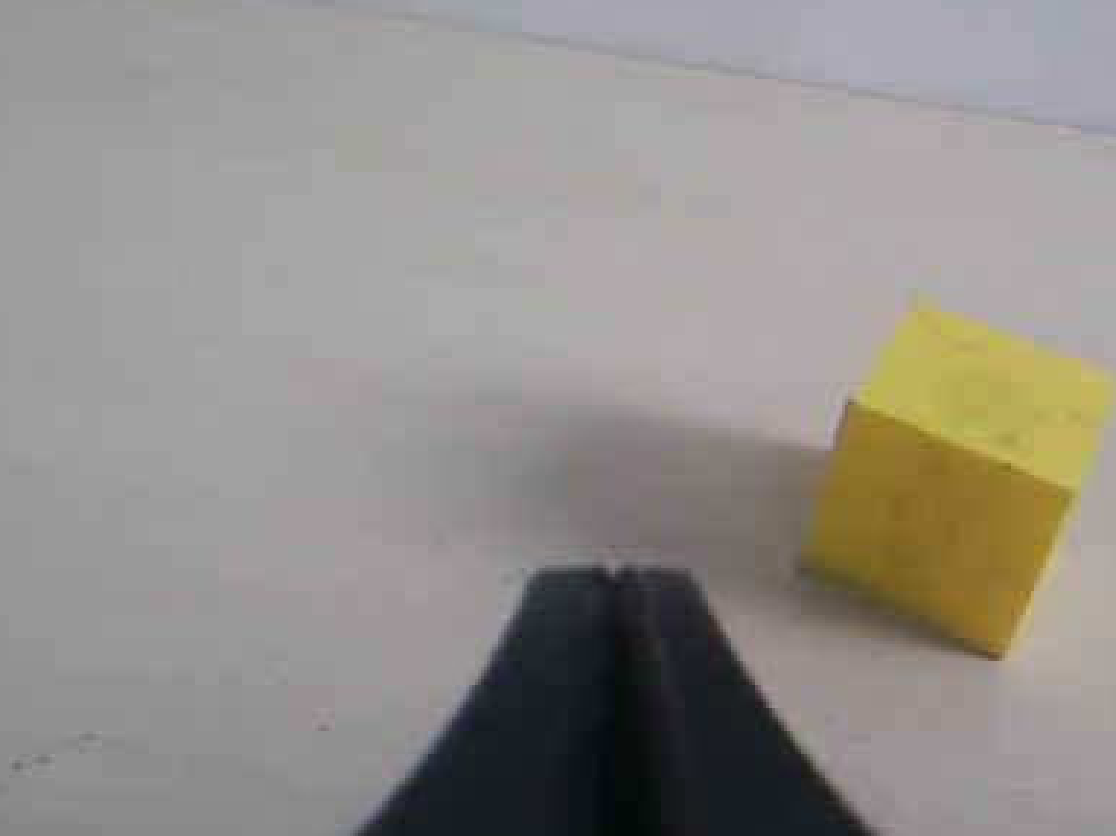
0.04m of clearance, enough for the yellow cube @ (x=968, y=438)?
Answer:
No
